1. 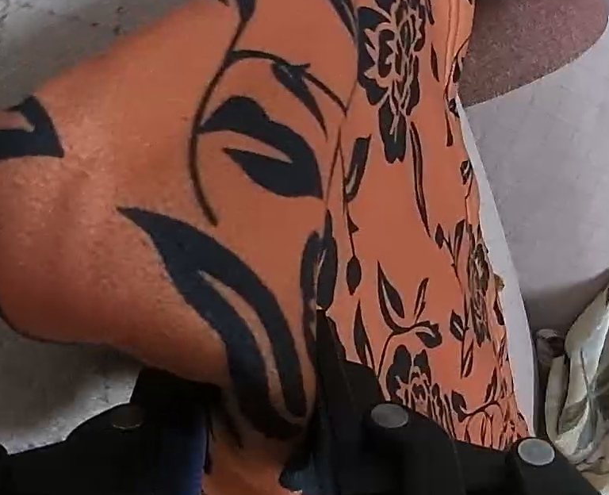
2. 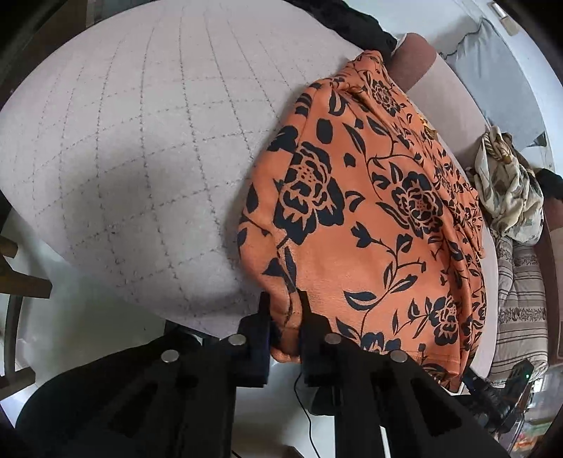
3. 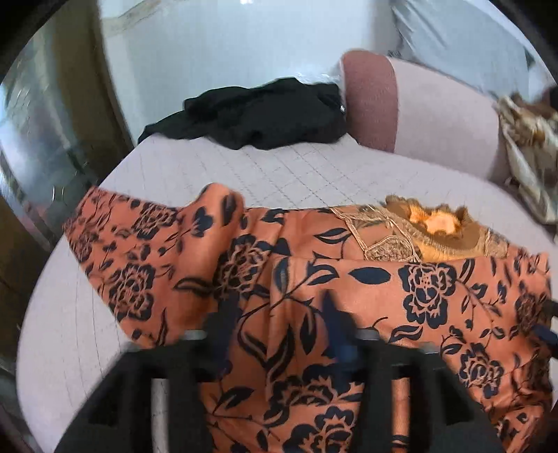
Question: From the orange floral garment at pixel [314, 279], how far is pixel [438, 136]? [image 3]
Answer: 16.0 inches

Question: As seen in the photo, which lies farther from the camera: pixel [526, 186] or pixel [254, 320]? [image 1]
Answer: pixel [526, 186]

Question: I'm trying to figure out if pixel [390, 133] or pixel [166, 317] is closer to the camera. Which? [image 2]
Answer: pixel [166, 317]

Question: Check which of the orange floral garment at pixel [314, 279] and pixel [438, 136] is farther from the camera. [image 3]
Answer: pixel [438, 136]

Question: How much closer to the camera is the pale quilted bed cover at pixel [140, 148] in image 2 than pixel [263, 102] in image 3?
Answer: 6.4 inches

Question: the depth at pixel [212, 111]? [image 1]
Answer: 3.6 inches

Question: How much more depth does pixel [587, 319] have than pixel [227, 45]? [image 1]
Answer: 18.5 inches

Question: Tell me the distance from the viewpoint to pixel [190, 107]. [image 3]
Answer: 13.5 inches

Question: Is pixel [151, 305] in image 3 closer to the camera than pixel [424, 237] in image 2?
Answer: yes

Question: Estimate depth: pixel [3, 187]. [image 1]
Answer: 2.4 inches

